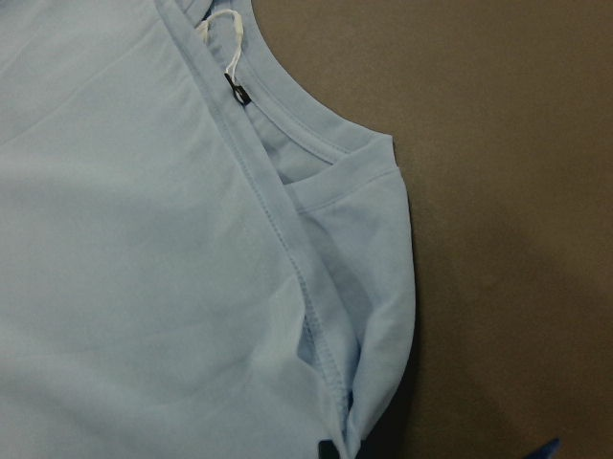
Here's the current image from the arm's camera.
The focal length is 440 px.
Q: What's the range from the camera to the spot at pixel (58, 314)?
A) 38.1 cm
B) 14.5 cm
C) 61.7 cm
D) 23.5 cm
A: D) 23.5 cm
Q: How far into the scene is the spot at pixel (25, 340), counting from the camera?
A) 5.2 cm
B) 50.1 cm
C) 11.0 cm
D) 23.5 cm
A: D) 23.5 cm
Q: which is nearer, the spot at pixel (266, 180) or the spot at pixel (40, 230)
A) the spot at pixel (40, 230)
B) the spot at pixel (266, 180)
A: B) the spot at pixel (266, 180)
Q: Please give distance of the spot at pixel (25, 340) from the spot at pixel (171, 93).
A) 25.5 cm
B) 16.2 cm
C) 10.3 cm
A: B) 16.2 cm
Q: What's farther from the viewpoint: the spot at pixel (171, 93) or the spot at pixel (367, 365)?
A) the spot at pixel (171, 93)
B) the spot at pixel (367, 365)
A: A) the spot at pixel (171, 93)
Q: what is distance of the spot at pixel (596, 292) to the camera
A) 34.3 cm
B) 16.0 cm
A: B) 16.0 cm
